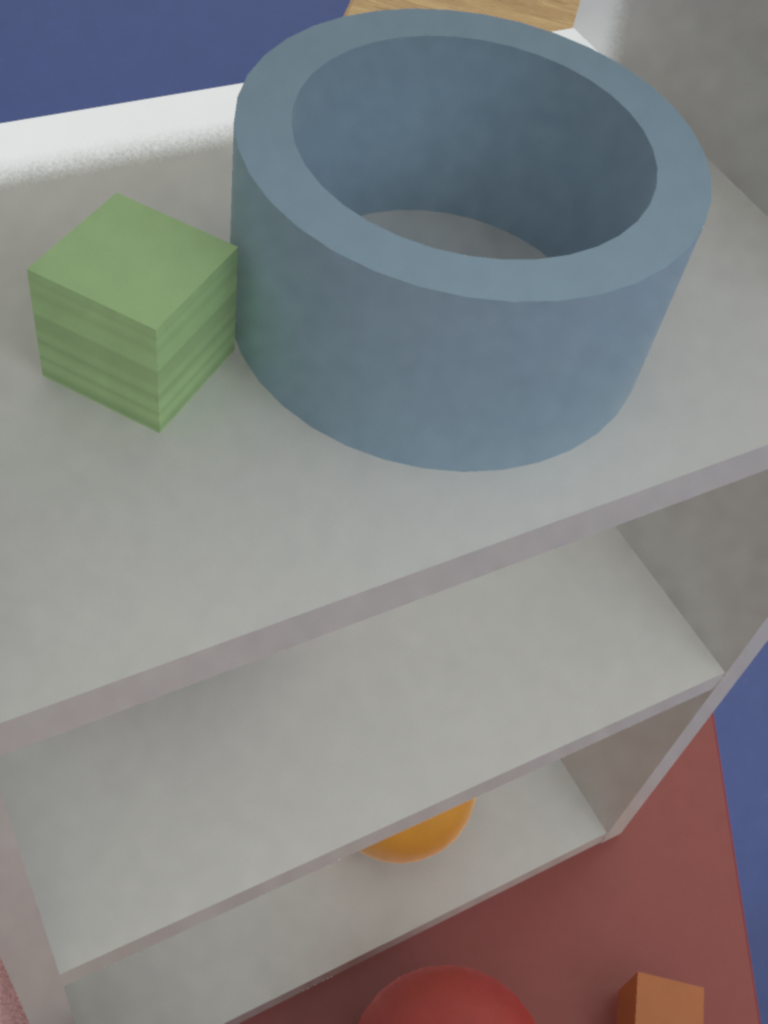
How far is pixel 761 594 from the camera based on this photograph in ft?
1.19

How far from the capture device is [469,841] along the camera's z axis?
0.49 m

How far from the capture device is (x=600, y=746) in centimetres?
48.5

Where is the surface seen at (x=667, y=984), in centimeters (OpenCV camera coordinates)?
(11.2, 18.7, 45.1)

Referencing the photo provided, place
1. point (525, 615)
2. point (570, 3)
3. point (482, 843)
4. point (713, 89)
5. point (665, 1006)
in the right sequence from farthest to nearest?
point (570, 3)
point (482, 843)
point (665, 1006)
point (525, 615)
point (713, 89)

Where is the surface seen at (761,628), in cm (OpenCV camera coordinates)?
(12.3, 3.8, 36.9)

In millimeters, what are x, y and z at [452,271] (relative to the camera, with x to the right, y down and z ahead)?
(12, -44, 207)

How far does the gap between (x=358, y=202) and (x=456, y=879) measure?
0.31 m

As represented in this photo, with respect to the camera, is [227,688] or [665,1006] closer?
[227,688]

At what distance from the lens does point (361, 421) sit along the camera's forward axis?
0.23 meters

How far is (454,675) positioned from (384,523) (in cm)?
15.7

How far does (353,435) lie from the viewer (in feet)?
0.78

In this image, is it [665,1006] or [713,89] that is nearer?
[713,89]

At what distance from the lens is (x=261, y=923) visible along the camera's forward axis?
460 millimetres

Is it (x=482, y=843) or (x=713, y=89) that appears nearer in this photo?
(x=713, y=89)

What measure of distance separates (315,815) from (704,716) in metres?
0.16

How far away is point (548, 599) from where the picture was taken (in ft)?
1.31

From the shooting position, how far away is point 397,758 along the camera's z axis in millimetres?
356

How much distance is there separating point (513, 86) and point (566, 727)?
202mm

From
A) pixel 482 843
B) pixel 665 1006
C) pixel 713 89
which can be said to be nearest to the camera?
pixel 713 89

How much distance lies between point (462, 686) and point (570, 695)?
1.43 inches

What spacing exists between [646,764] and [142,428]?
0.29 meters

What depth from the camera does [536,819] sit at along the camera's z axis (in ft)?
1.65
